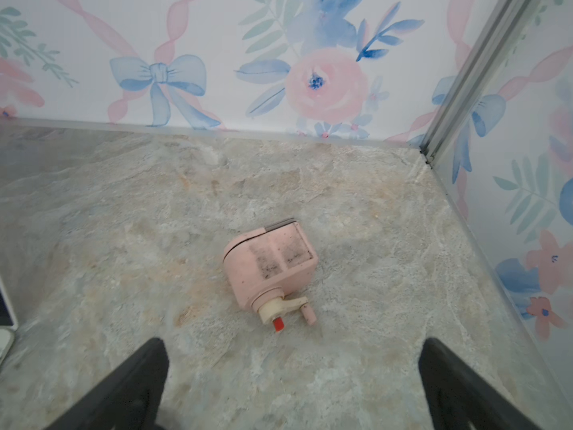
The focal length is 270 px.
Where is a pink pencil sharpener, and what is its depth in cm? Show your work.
Pixel: (269, 257)
Opposite edges: (234, 293), (315, 266)
Size in the image = sqrt((315 - 234)**2 + (293 - 266)**2) = 85 px
Real size ~ 8.6 cm
Depth = focal length * real size / size in the image = 270 * 8.6 / 85 = 27.3 cm
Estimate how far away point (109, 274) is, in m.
0.30
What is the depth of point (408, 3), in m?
0.39
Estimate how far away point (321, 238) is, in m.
0.37
